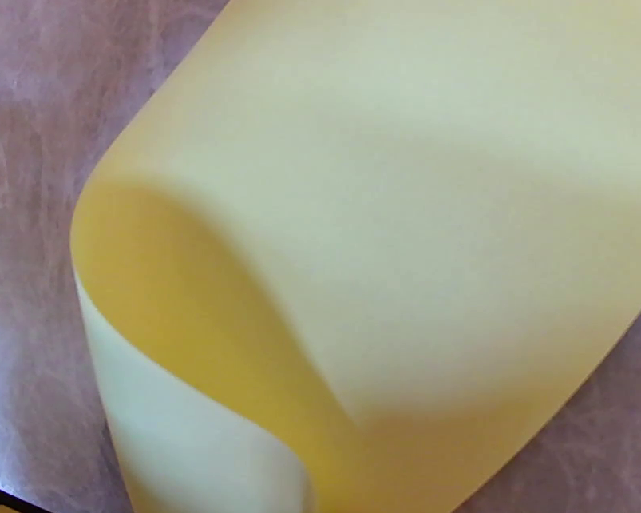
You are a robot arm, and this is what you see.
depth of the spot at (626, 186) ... 7.2 centimeters
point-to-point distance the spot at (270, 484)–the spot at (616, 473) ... 6.5 centimeters
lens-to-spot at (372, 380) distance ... 9.0 centimeters
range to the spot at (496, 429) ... 8.0 centimeters
